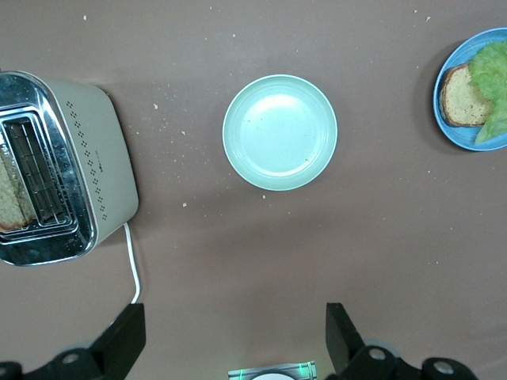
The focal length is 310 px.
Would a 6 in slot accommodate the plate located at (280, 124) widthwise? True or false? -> false
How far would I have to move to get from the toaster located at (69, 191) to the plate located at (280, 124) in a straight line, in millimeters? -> 344 mm or so.
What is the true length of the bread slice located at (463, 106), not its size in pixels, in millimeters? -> It measures roughly 108 mm.
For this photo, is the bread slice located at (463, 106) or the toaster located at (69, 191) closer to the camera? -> That's the toaster.
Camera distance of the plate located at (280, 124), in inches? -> It's about 21.4 in away.
